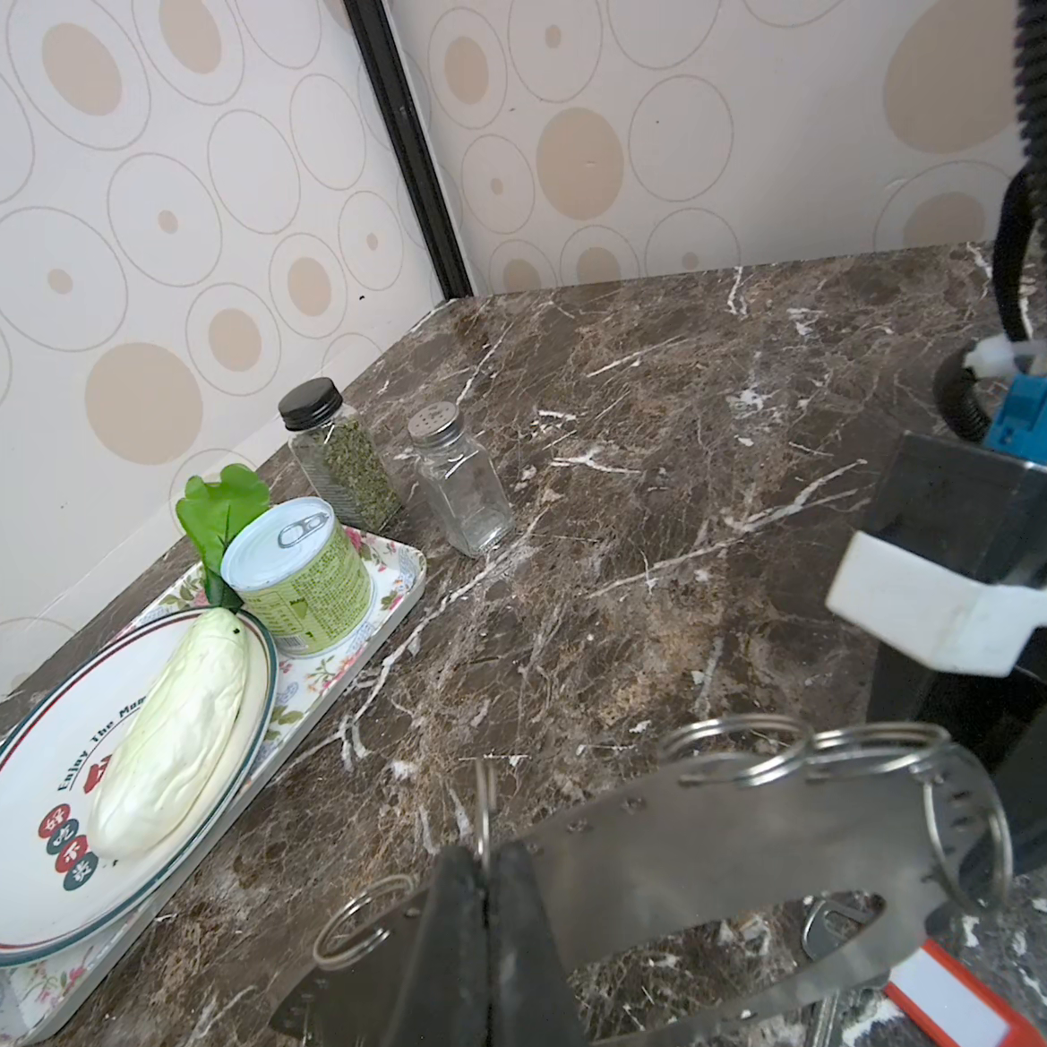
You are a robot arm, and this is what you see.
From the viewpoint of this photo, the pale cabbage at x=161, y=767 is 29.5 centimetres away.
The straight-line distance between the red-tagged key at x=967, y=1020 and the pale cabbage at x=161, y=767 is 32.3 centimetres.
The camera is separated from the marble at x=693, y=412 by 42.7 centimetres.
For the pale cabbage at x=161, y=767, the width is 4.9 centimetres.
